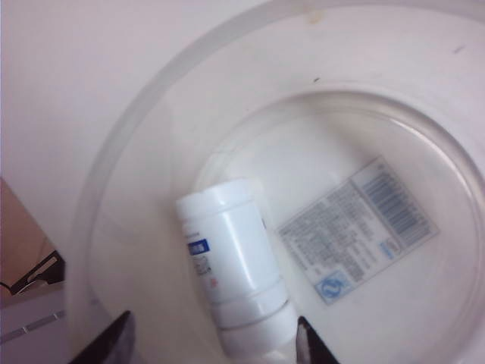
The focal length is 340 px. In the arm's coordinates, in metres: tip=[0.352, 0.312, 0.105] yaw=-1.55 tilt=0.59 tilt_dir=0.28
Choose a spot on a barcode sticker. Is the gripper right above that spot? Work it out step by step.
Barcode sticker: at (359, 229)
Going straight down, the gripper lands at: (239, 282)
Gap right in the image ≈ 0.047 m
Gap up in the image ≈ 0.018 m
Image right, in the arm's axes = (cos(yaw), sin(yaw)) = (cos(-1.55), sin(-1.55)) = (0.021, -1.000)
Image up, in the arm's axes = (-sin(yaw), cos(yaw)) = (1.000, 0.021)
Move = gap right × image right + gap up × image up = 0.047 × (0.021, -1.000) + 0.018 × (1.000, 0.021) = (0.019, -0.047) m
New position = tip + move = (0.352, 0.312) + (0.019, -0.047) = (0.371, 0.265) m
Distance to move = √(0.019² + (-0.047)²) = 0.051 m
Lined up (within 0.02 m)? 0.051 ≥ 0.02, so no
